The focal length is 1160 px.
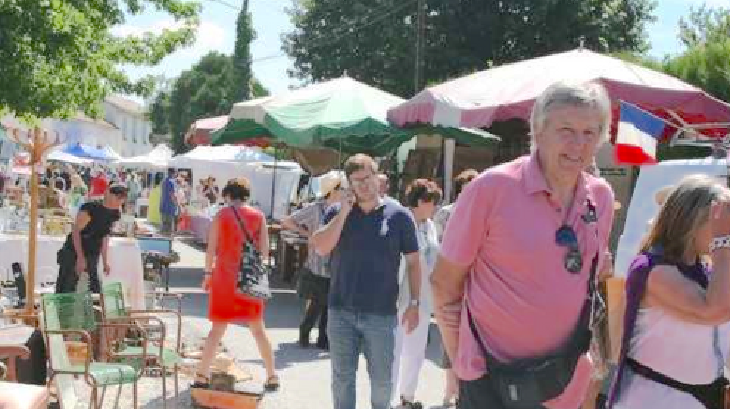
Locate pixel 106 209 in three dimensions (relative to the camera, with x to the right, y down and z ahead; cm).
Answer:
(-258, 5, 1148)

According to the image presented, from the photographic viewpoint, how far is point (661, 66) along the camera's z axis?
18.8 m

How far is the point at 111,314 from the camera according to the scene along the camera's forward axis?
375 inches

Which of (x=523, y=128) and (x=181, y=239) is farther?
(x=181, y=239)

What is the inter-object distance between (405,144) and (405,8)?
10.4 meters

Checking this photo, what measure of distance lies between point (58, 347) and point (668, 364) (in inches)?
194

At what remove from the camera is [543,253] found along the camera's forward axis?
396 cm

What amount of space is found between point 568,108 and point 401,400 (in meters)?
5.89

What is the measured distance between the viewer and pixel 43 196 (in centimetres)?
2755

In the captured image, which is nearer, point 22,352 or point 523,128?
point 22,352

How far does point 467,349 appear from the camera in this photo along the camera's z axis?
4047 mm

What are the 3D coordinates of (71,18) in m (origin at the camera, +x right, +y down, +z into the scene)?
(-4.65, -2.94, 18.09)

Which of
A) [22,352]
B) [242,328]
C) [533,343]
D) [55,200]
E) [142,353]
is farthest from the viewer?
[55,200]

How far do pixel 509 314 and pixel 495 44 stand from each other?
3053cm

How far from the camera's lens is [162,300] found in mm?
15262

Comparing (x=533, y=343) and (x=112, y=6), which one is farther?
(x=112, y=6)

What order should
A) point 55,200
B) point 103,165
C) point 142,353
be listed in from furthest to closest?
point 103,165 → point 55,200 → point 142,353

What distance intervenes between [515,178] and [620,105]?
7136 millimetres

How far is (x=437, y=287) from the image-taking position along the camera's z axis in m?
4.13

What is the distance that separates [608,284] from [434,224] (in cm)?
320

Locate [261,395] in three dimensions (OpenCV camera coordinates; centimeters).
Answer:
(-82, 151, 917)

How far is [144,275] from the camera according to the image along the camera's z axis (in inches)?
593

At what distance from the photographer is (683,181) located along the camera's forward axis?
15.0ft
